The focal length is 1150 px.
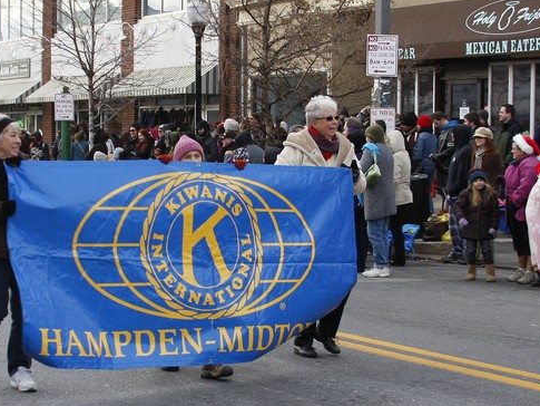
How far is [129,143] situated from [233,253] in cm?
1834

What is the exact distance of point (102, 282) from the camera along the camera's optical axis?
7716 mm

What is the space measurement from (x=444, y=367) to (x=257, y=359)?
4.73 ft

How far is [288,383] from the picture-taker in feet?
27.2

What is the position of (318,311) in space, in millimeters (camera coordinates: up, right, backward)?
(-793, 355, -8460)

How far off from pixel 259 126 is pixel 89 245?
14.6 m

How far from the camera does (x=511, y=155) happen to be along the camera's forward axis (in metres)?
16.7

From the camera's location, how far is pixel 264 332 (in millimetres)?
8093

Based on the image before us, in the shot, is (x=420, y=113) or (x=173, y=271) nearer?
(x=173, y=271)

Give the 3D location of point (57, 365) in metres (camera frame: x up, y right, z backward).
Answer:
(-1.06, -1.39, -7.47)

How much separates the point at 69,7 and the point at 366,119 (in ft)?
58.5

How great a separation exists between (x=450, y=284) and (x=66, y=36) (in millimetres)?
26386

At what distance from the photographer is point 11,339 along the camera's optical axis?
7.95 m

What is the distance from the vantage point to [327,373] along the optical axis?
8698 millimetres

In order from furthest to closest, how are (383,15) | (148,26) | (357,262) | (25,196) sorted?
1. (148,26)
2. (383,15)
3. (357,262)
4. (25,196)

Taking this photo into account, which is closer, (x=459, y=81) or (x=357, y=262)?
(x=357, y=262)

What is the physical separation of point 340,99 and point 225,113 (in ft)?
19.0

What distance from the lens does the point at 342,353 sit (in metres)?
9.55

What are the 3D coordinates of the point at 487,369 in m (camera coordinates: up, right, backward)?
(-1.27, 1.65, -8.96)

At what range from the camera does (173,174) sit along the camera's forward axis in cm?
804

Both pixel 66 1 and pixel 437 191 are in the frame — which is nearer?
pixel 437 191

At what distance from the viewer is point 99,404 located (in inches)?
296

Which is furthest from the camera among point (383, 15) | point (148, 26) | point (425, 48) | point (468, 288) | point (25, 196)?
point (148, 26)
